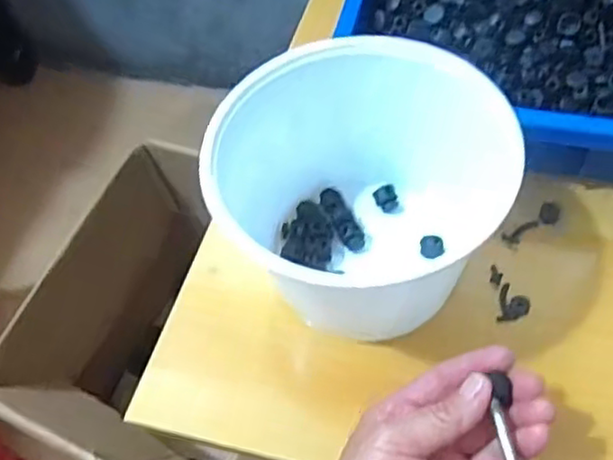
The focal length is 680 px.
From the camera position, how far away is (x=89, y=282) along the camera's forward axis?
2.613 ft

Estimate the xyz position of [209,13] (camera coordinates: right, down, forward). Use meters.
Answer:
(-0.156, -0.351, 1.165)

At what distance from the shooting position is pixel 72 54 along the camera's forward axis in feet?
4.493

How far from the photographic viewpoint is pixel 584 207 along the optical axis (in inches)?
18.05

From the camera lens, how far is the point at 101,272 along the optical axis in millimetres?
806

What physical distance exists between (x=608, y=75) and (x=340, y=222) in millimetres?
231

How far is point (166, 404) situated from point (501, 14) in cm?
37.0

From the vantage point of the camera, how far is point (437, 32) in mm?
509

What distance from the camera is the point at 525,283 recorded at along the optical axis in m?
0.438

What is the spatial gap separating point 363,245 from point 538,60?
194mm

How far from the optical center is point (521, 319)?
423mm

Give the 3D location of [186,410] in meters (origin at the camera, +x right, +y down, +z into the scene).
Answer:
(-0.076, 0.117, 0.432)

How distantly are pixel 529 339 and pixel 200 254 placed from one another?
0.225 metres

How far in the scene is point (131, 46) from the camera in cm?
131.8

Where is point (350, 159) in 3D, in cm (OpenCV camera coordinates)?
(3.1, -4.7, 46.5)

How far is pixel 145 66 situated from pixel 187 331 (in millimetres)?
997

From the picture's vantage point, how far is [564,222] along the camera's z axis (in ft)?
1.510

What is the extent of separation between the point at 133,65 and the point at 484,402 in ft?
3.900
